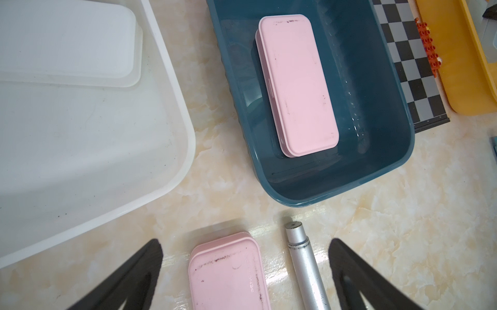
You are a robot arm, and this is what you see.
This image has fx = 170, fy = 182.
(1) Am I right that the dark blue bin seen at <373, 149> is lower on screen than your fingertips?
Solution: No.
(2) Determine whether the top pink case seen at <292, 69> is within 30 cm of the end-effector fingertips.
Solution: Yes.
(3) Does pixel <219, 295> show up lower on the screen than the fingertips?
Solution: Yes.
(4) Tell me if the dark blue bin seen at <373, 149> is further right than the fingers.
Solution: Yes.
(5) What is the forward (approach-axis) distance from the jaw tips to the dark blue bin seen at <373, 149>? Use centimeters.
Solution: 19.6
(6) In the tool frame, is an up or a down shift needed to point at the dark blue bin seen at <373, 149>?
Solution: down
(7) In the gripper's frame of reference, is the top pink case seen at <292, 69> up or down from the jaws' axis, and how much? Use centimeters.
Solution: up 7.3
